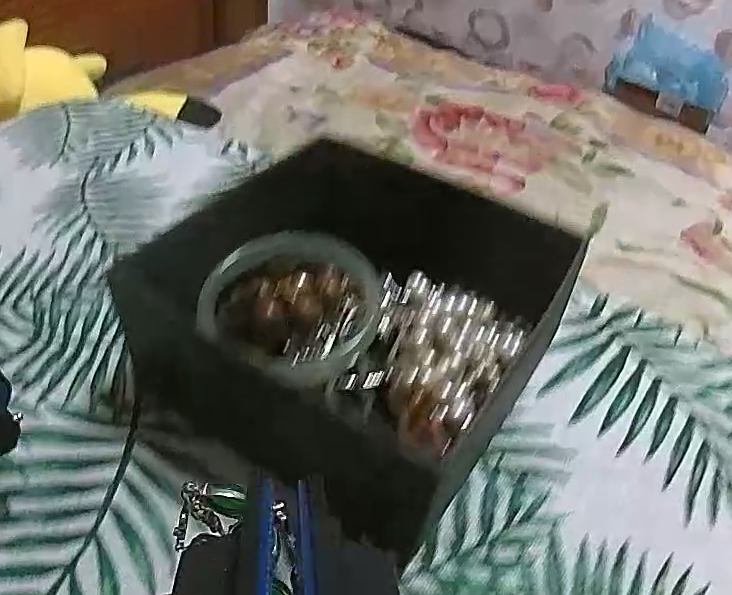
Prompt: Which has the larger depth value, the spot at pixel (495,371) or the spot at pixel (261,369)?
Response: The spot at pixel (495,371).

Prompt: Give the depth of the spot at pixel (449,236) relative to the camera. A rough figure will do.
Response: 26 centimetres.

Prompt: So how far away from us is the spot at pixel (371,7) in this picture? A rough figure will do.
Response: 211 centimetres.

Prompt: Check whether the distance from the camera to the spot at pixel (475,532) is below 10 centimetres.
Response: No.

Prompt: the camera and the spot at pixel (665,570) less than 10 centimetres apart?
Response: No.

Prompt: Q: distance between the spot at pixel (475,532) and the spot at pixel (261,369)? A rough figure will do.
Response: 9 centimetres.

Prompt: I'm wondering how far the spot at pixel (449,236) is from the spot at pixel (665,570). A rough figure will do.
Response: 16 centimetres.

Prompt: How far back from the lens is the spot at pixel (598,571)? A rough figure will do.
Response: 18 centimetres.

